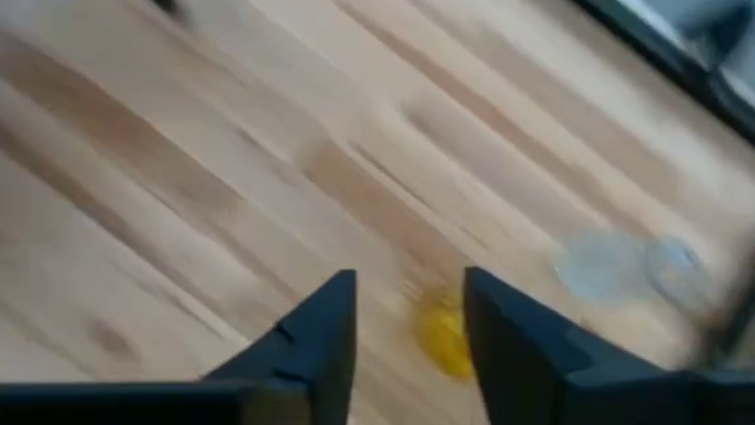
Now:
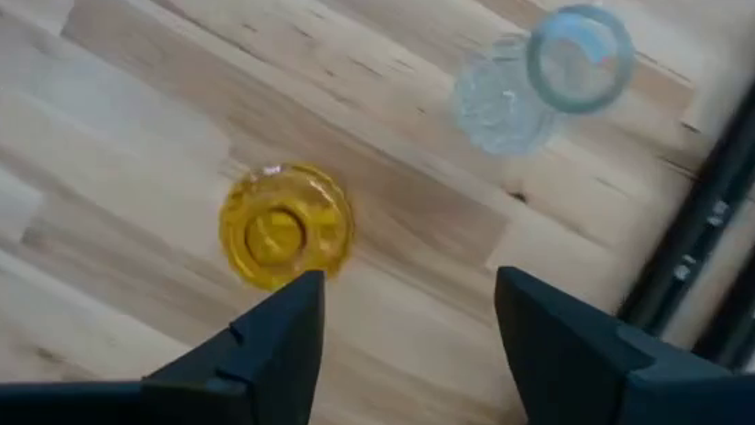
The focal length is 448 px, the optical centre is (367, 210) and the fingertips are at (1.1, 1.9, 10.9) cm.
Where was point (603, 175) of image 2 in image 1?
[645, 321]
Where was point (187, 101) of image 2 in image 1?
[378, 231]
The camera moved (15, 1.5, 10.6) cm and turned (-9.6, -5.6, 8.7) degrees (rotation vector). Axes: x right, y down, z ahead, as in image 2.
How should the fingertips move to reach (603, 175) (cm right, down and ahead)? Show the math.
In image 1: (645, 321)
Lens distortion: small
With the camera's turn undone = (645, 321) rotated by (9.6, 5.6, -8.7) degrees = (712, 201)
Disparity in x = 712 - 603 = 109 px
Pixels from centre = 712 - 367 = 345 px
Depth = (focal length * move right - pixels from centre * move ahead) / disparity = (448 * 15 - 345 * 10.6) / 109 = (6720 - 3657) / 109 = 3063 / 109 = 28.1 cm
Right of the camera = (x - centre x) * depth / focal length = (603 - 367) * 28.1 / 448 = 14.8 cm
Down from the camera = (y - centre y) * depth / focal length = (175 - 210) * 28.1 / 448 = -2.2 cm
From the fingertips = (right, down, depth) - fingertips = (14.8, -2.2, 28.1) - (1.1, 1.9, 10.9) = (13.7, -4.1, 17.2) cm
Would closing now pinch that exact spot? no
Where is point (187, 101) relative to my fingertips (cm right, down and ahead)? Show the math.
In image 1: (378, 231)
Lens distortion: small
With the camera's turn undone = (378, 231) rotated by (9.6, 5.6, -8.7) degrees = (420, 150)
Disparity in x = 420 - 187 = 233 px
Pixels from centre = 420 - 367 = 53 px
Depth = (focal length * move right - pixels from centre * move ahead) / disparity = (448 * 15 - 53 * 10.6) / 233 = (6720 - 561.8) / 233 = 6158.2 / 233 = 26.4 cm
Right of the camera = (x - centre x) * depth / focal length = (187 - 367) * 26.4 / 448 = -10.6 cm
Down from the camera = (y - centre y) * depth / focal length = (101 - 210) * 26.4 / 448 = -6.4 cm
From the fingertips = (right, down, depth) - fingertips = (-10.6, -6.4, 26.4) - (1.1, 1.9, 10.9) = (-11.7, -8.3, 15.5) cm
Would closing now pinch that exact spot? no
